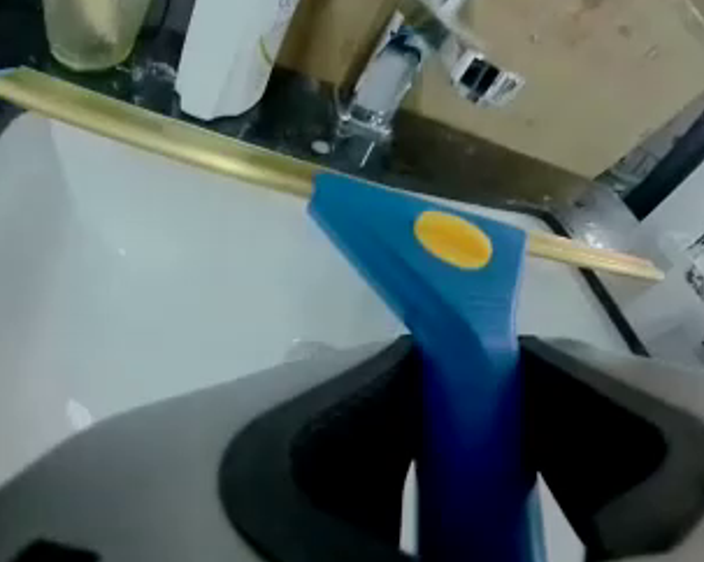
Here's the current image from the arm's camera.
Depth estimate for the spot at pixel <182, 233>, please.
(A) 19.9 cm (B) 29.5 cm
(A) 19.9 cm
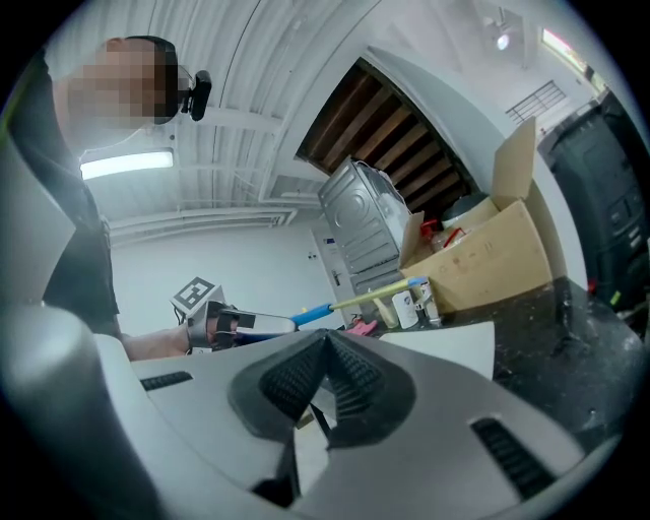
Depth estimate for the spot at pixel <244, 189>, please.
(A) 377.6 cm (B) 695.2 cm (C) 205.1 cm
(C) 205.1 cm
